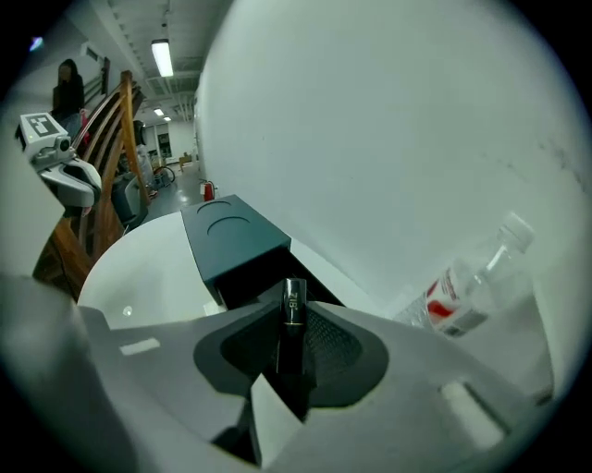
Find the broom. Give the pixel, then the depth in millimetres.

I can't tell, because I don't see any broom.

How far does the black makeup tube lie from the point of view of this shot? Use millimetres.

120 mm

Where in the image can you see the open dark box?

(270, 278)

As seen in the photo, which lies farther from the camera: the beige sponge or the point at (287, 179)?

I don't see the beige sponge anywhere in the frame.

